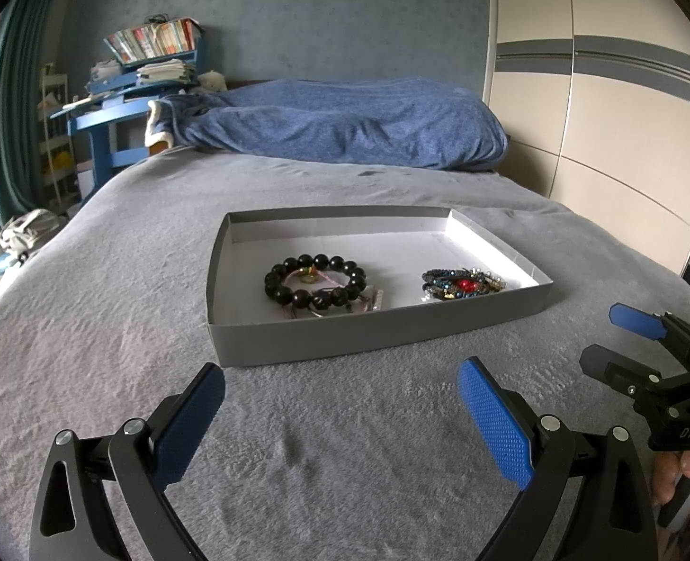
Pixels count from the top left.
Question: Taking 6 inches as the threshold, is point (482, 326) beyond it from the camera? Yes or no?
Answer: yes

Question: From point (136, 256), how far is point (482, 326)? I need it in inches. Roughly is fine.
Answer: I'd say 14 inches.

Question: Work out how far point (189, 101) is from the camera's viewpoint. I need it in inches. Roughly is fine.
Answer: It's roughly 35 inches from the lens.

